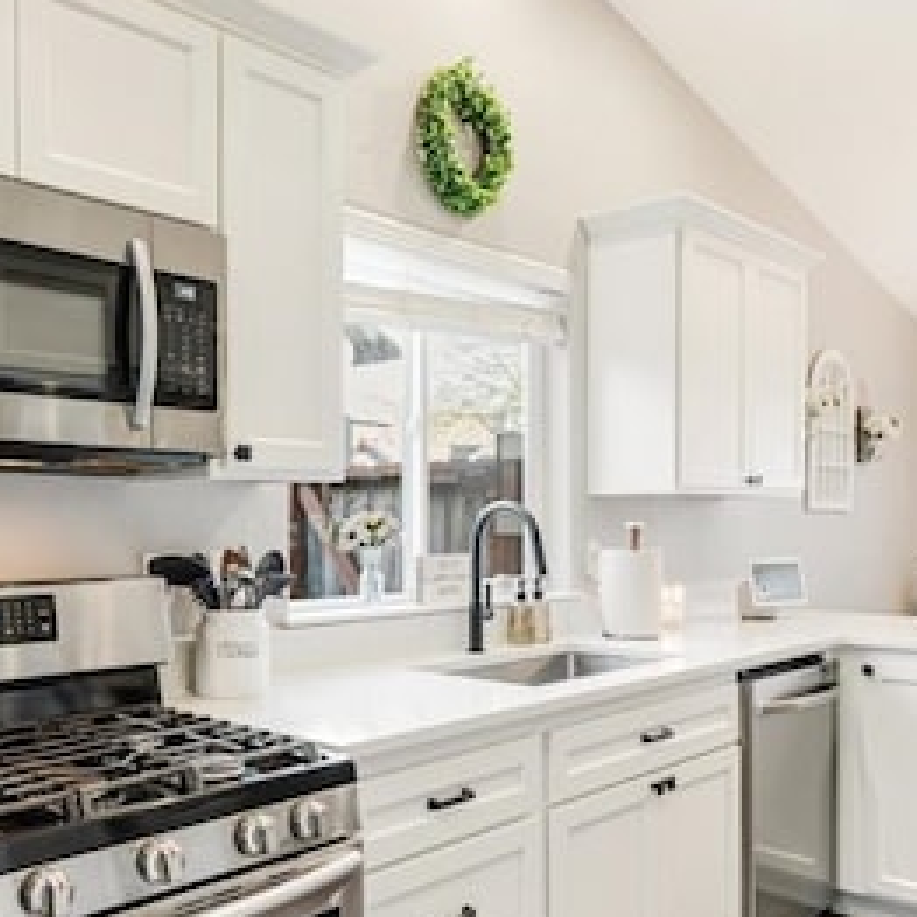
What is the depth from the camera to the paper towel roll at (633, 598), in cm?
336.5
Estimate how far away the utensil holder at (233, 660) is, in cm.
229.5
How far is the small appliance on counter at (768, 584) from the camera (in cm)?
440.2
